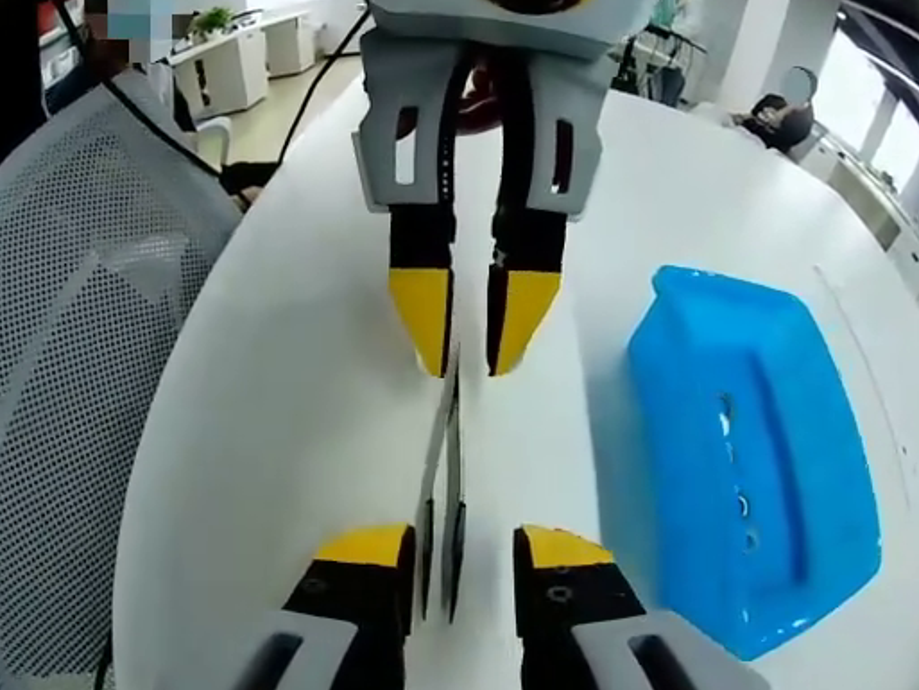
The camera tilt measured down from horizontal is 55°.
